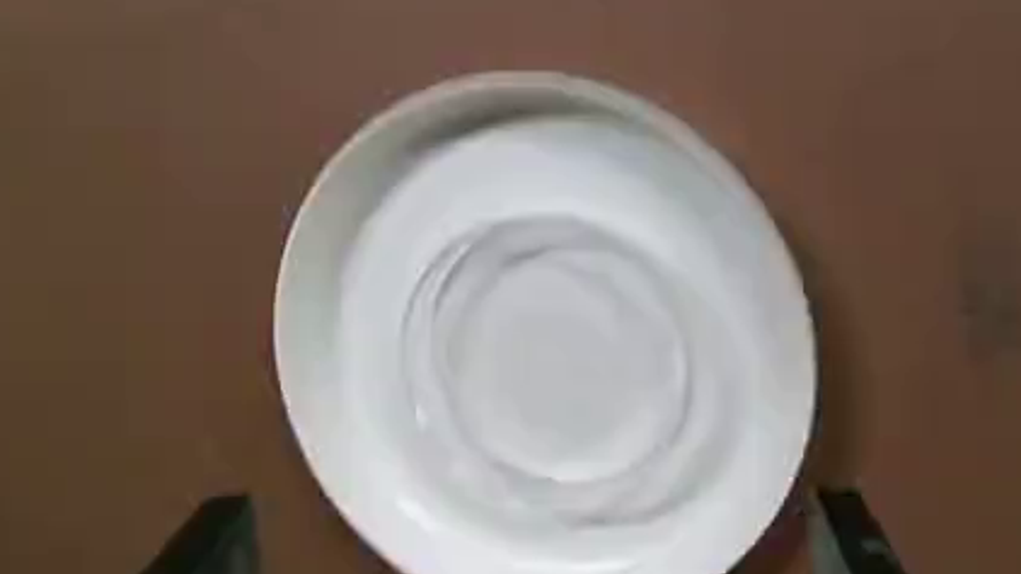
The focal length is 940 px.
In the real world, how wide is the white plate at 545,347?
7.3 inches

